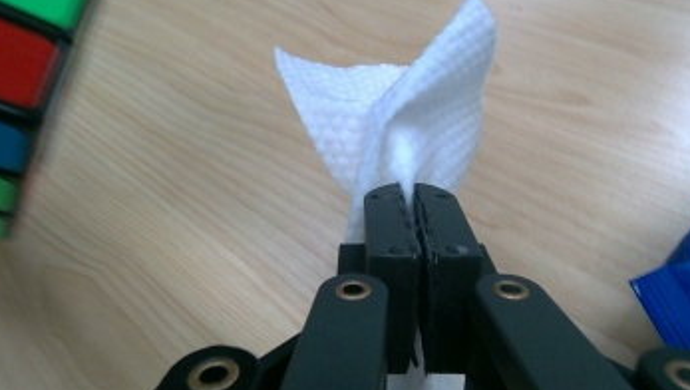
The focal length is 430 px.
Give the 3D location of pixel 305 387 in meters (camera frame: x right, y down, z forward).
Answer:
(-0.005, 0.022, 0.051)

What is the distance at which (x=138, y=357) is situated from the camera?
0.543ft

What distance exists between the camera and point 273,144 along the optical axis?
22.4cm

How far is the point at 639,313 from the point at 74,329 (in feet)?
0.705

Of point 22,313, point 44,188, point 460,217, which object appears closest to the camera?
point 460,217

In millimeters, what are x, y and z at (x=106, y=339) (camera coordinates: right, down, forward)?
(-92, 56, 172)

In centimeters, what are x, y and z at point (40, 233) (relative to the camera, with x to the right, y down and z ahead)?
(-14.1, 1.8, 20.8)

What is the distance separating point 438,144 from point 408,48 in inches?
6.09

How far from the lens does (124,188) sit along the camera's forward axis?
0.720ft

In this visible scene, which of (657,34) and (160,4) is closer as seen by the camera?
(657,34)

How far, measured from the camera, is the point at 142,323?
0.570 feet

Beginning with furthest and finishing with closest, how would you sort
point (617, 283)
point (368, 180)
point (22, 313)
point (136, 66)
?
point (136, 66) > point (22, 313) > point (617, 283) > point (368, 180)

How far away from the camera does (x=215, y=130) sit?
23.6 cm

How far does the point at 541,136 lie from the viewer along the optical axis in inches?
8.05

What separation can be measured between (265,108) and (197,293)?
0.110 metres

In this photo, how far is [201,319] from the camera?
6.75 inches

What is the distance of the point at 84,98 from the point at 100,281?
13.6 centimetres

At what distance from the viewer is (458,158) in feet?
0.428

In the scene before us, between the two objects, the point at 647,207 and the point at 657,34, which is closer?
the point at 647,207

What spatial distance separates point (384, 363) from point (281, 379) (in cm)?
1.6

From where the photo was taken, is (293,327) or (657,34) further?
(657,34)

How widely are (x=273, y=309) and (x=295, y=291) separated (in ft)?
0.035

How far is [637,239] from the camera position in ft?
0.544
